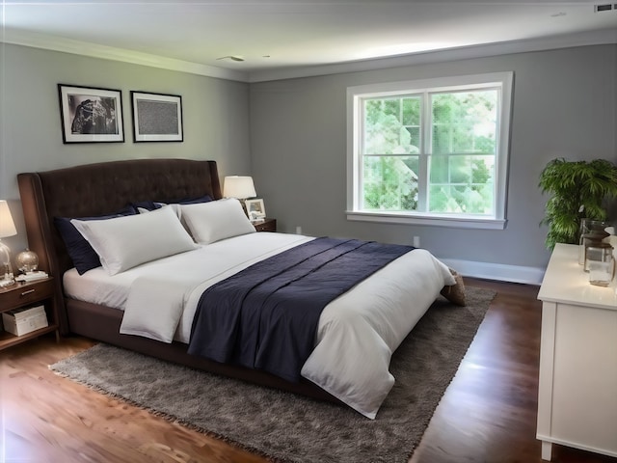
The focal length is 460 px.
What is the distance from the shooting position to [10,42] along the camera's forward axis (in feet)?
11.4

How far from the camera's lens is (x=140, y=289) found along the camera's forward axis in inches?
125

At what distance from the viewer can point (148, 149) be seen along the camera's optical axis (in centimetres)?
470

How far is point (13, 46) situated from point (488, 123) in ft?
14.2

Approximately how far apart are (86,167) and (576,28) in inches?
171

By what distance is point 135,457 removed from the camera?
223 centimetres

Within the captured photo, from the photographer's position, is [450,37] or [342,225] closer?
[450,37]

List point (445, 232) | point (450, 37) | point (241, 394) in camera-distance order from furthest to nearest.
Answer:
point (445, 232) > point (450, 37) > point (241, 394)

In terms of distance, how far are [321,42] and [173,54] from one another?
1.52 m

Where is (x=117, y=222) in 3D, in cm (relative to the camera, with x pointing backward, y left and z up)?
(-368, 153, 7)

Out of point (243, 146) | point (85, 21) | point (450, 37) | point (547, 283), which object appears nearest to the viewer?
point (547, 283)

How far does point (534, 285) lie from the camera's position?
15.3 ft

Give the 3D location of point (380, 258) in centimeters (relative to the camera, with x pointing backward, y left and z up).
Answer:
(-357, -56, -21)

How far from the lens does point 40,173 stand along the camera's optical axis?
3623 mm

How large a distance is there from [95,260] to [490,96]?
4048 mm

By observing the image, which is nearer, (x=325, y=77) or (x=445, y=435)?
(x=445, y=435)

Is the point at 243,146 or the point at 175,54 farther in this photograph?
the point at 243,146

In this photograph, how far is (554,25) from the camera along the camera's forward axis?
12.3 ft

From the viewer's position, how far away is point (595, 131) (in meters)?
4.20

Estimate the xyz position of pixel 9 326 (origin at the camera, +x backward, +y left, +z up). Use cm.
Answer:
(-343, 223, -71)

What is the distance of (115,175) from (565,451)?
154 inches

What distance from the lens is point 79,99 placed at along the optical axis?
397 cm

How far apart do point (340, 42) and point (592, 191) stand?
2509mm
